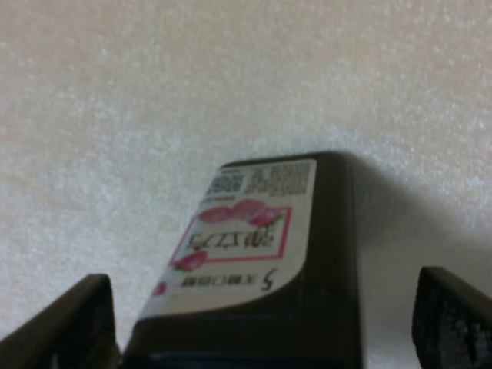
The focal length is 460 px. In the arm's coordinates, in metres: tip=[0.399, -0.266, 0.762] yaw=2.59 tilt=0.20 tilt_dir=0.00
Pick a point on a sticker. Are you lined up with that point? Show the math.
Sticker: pixel (241, 249)
Spot straight below the gripper: (277, 226)
Gap right in the image ≈ -0.003 m
Gap up in the image ≈ 0.026 m (as if seen from straight overhead; perspective puts the point's pixel below the landing spot)
Image right, in the arm's axes = (cos(yaw), sin(yaw)) = (cos(2.59), sin(2.59)) = (-0.852, 0.524)
Image up, in the arm's axes = (-sin(yaw), cos(yaw)) = (-0.524, -0.852)
Move = gap right × image right + gap up × image up = -0.003 × (-0.852, 0.524) + 0.026 × (-0.524, -0.852) = (-0.011, -0.024) m
Target = tip + move = (0.399, -0.266) + (-0.011, -0.024) = (0.388, -0.290) m
Distance to move = √((-0.011)² + (-0.024)²) = 0.026 m
Lined up (within 0.02 m)? 0.026 ≥ 0.02, so no
